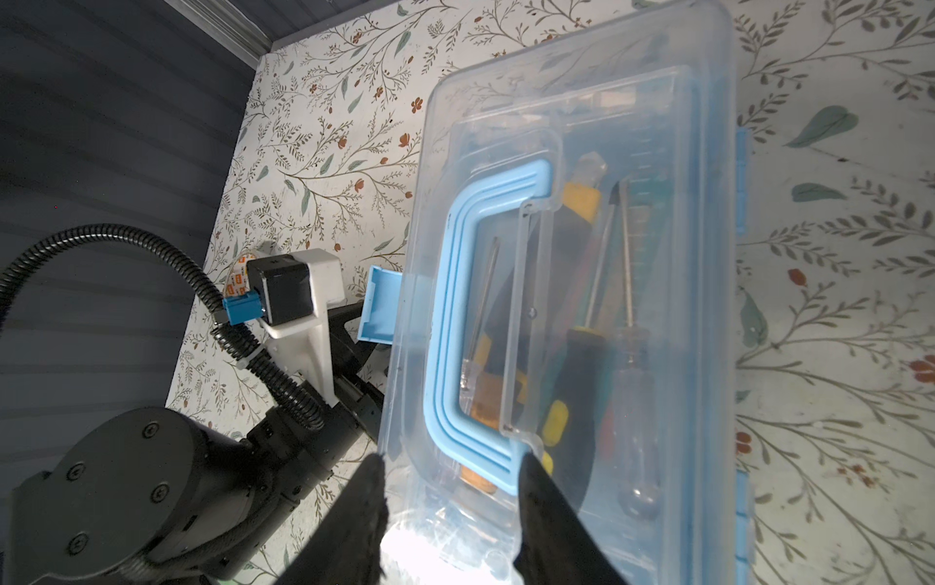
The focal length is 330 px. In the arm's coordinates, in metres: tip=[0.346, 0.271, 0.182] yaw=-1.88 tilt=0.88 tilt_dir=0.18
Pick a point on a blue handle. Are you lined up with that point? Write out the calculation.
Blue handle: at (465, 439)
Going straight down, the gripper lands at: (502, 447)
Gap right in the picture ≈ -0.015 m
Gap up in the picture ≈ 0.002 m
Picture right, in the arm's axes = (cos(yaw), sin(yaw)) = (cos(-1.88), sin(-1.88)) = (-0.304, -0.953)
Picture up, in the arm's axes = (-sin(yaw), cos(yaw)) = (0.953, -0.304)
Move = gap right * picture right + gap up * picture up = -0.015 * (-0.304, -0.953) + 0.002 * (0.953, -0.304) = (0.006, 0.014) m
New position = tip + move = (0.346, 0.271) + (0.006, 0.014) = (0.352, 0.285) m
Distance to move = sqrt(0.006^2 + 0.014^2) = 0.015 m
Lined up (within 0.02 m)? 0.015 < 0.02, so yes
